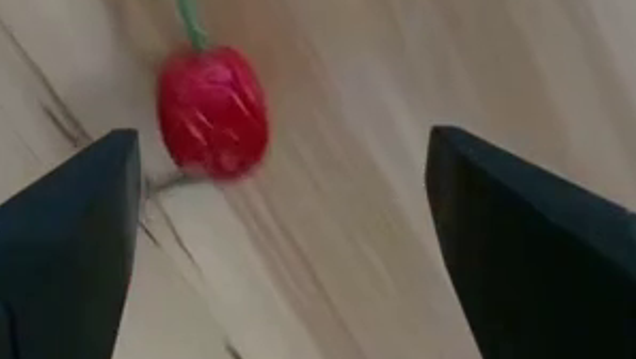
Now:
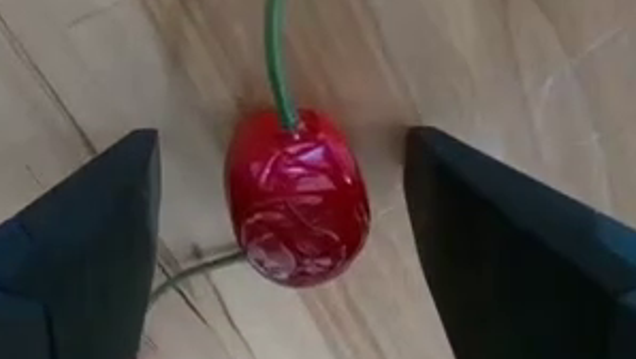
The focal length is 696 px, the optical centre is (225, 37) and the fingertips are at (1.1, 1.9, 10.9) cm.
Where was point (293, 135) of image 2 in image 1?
[204, 59]
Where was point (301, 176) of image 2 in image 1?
[212, 91]
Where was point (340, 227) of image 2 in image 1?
[246, 131]
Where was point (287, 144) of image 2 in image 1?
[200, 68]
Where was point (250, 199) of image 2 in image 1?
[176, 116]
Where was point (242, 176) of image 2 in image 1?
[167, 98]
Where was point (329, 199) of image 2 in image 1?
[234, 107]
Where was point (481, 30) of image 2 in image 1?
out of view
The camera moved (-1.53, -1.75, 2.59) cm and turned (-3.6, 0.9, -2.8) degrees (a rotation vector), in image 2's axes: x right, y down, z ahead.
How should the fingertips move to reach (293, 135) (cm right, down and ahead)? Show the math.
In image 1: (204, 59)
Lens distortion: small
Without the rotation = (204, 59) rotated by (3.6, -0.9, 2.8) degrees = (193, 14)
Disparity in y = 14 − 135 = -121 px
Pixels from centre = 14 − 37 = -23 px
Depth = (focal length × move down − pixels from centre × move ahead) ÷ disparity = (696 × (-1.75) − (-23) × 2.59) ÷ (-121) = (-1218 − (-59.57)) ÷ (-121) = -1158.43 ÷ (-121) = 9.6 cm
Right of the camera = (x − centre x) × depth ÷ focal length = (293 − 225) × 9.6 ÷ 696 = 0.9 cm
Down from the camera = (y − centre y) × depth ÷ focal length = (135 − 37) × 9.6 ÷ 696 = 1.4 cm
Offset = (right, down, depth) − fingertips = (0.9, 1.4, 9.6) − (1.1, 1.9, 10.9) = (-0.2, -0.5, -1.3) cm
Between the fingers? yes
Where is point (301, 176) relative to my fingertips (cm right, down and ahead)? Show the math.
In image 1: (212, 91)
Lens distortion: small
Without the rotation = (212, 91) rotated by (3.6, -0.9, 2.8) degrees = (200, 46)
Disparity in y = 46 − 176 = -130 px
Pixels from centre = 46 − 37 = 9 px
Depth = (focal length × move down − pixels from centre × move ahead) ÷ disparity = (696 × (-1.75) − 9 × 2.59) ÷ (-130) = (-1218 − 23.31) ÷ (-130) = -1241.31 ÷ (-130) = 9.5 cm
Right of the camera = (x − centre x) × depth ÷ focal length = (301 − 225) × 9.5 ÷ 696 = 1.0 cm
Down from the camera = (y − centre y) × depth ÷ focal length = (176 − 37) × 9.5 ÷ 696 = 1.9 cm
Offset = (right, down, depth) − fingertips = (1.0, 1.9, 9.5) − (1.1, 1.9, 10.9) = (-0.1, 0.0, -1.4) cm
Between the fingers? yes
